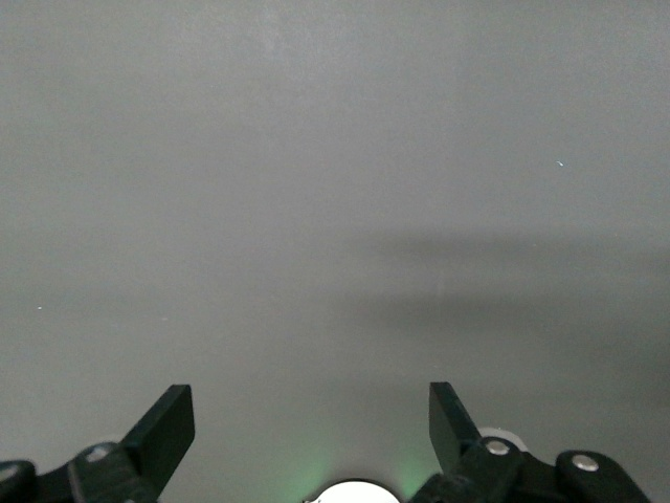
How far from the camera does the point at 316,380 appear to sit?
57.4cm

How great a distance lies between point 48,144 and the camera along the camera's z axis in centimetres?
50.4

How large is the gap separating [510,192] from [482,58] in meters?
0.15

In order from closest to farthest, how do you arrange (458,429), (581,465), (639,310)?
(581,465) → (458,429) → (639,310)

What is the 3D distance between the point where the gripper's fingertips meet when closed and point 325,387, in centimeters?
43.0

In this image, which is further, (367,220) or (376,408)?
(376,408)

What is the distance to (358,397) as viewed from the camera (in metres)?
0.58

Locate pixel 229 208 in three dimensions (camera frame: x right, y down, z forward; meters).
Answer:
(-0.136, -0.060, 0.510)

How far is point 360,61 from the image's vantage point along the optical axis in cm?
44.7

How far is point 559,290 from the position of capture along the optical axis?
506mm

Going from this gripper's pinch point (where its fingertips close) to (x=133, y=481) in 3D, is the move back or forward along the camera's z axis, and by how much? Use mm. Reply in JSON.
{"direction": "back", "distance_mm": 76}

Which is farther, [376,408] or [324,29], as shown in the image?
[376,408]

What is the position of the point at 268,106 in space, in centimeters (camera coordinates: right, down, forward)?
(-8.1, -17.3, 46.9)

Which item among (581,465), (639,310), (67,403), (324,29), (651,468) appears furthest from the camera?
(67,403)

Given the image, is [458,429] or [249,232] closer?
[458,429]

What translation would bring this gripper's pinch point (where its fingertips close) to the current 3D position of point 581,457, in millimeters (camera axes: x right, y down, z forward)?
(70, -13, -65)

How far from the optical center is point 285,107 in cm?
46.8

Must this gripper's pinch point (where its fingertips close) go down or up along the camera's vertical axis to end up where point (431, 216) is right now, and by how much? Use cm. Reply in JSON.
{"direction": "up", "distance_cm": 11.0}

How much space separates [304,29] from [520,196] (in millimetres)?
311

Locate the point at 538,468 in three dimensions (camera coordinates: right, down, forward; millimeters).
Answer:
(52, 55, 104)

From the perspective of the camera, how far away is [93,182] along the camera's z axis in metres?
0.51

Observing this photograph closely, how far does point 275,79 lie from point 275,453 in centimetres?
52.9

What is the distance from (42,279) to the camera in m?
0.56

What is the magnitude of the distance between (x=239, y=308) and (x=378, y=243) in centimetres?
20.8

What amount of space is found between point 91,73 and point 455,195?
1.489 ft

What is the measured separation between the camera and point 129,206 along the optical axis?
0.52 m

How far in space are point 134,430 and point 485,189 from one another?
44.7 centimetres
